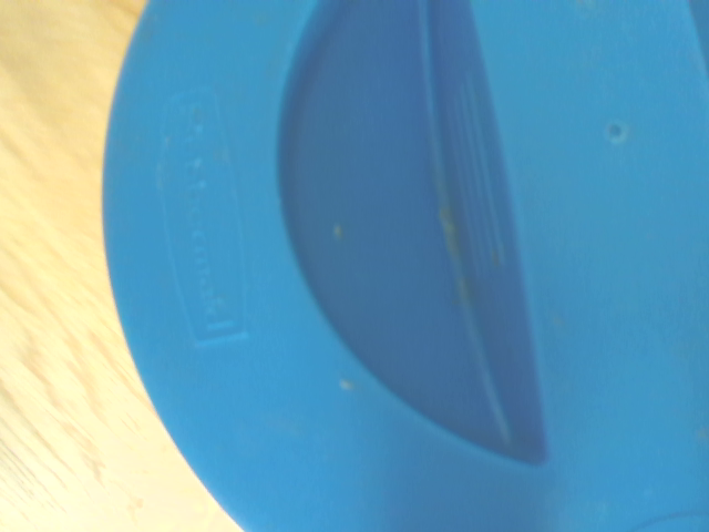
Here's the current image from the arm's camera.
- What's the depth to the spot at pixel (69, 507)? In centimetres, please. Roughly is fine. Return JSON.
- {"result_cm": 43}
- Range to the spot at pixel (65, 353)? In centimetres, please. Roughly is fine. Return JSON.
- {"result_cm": 39}
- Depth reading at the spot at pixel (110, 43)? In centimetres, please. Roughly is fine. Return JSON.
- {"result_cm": 34}
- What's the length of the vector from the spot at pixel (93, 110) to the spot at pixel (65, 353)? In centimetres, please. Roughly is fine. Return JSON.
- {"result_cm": 14}
